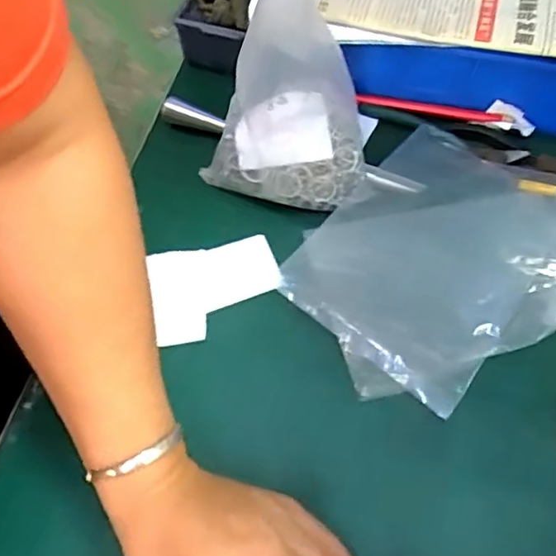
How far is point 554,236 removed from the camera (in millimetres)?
418

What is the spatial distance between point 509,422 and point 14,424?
1.050 ft

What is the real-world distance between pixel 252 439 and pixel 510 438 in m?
0.166

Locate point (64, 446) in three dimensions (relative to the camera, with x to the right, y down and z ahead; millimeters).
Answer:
(-134, 105, 383)

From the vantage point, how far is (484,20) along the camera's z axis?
1.401ft

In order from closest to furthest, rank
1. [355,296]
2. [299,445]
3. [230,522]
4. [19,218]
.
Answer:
[19,218] → [230,522] → [299,445] → [355,296]

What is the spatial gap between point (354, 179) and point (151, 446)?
0.250m

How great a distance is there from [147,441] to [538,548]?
23.7 centimetres

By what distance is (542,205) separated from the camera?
44.8cm

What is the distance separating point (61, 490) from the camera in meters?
0.369

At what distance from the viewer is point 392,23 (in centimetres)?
42.9

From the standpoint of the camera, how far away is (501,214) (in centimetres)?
44.1

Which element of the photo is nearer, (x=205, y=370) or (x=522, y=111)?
(x=205, y=370)

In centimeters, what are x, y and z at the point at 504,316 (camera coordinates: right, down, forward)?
(15.7, 2.6, 39.9)

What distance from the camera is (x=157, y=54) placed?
6.105ft

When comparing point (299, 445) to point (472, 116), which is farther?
point (472, 116)

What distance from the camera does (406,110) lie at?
50.3 cm

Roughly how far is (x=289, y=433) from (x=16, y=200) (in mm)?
219

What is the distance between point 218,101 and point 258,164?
179 millimetres

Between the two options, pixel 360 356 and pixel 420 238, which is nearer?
pixel 360 356

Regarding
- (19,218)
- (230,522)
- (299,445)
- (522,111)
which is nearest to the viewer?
(19,218)

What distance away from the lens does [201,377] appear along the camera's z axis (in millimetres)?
404

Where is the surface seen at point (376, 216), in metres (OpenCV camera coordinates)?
(0.076, -0.047, 0.444)
